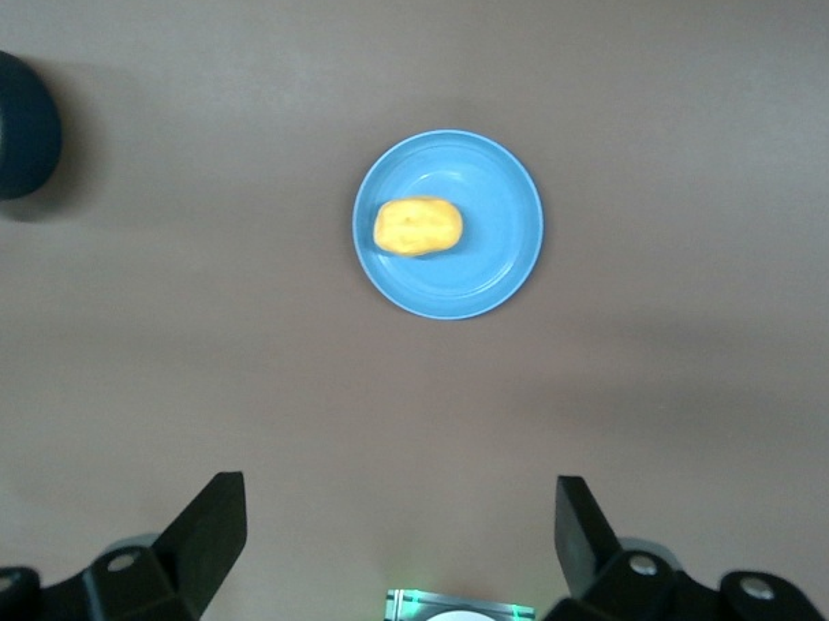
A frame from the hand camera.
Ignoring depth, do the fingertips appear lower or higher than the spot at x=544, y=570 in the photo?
The fingertips are higher in the photo.
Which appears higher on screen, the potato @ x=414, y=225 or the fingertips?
In the image, the potato @ x=414, y=225 appears higher than the fingertips.
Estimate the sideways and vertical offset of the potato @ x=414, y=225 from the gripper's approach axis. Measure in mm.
The gripper should go 12 millimeters left and 86 millimeters up.
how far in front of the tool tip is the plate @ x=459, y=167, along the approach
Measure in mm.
418 millimeters forward.
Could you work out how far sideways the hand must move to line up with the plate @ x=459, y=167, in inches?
1.4 inches right, approximately.
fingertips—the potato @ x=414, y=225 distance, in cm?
About 38.5 centimeters straight-line.
